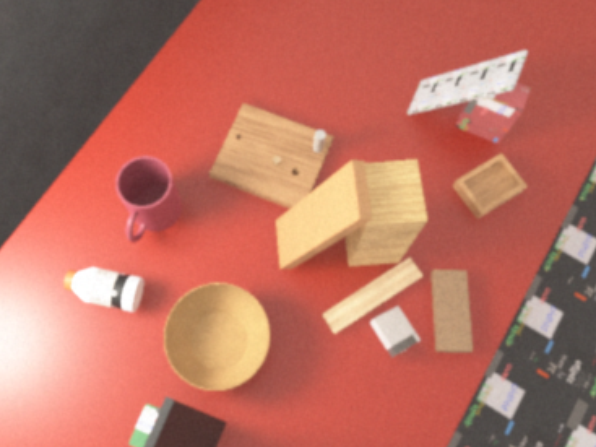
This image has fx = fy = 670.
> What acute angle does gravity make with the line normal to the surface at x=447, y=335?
~2°
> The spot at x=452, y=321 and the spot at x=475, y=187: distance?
~22.1 centimeters
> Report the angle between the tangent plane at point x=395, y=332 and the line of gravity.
~56°
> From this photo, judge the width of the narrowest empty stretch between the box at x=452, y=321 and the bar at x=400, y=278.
~1.5 centimeters
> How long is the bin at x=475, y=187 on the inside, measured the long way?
~7.4 centimeters
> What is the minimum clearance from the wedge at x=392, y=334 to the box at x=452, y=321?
~2.1 centimeters
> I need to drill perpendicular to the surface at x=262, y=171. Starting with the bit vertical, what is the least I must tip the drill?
~0°
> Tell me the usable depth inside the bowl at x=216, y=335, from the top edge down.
~5.5 centimeters
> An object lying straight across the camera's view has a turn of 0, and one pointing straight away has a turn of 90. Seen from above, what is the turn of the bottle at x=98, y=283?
~12°
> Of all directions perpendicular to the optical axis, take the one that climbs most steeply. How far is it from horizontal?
~18°
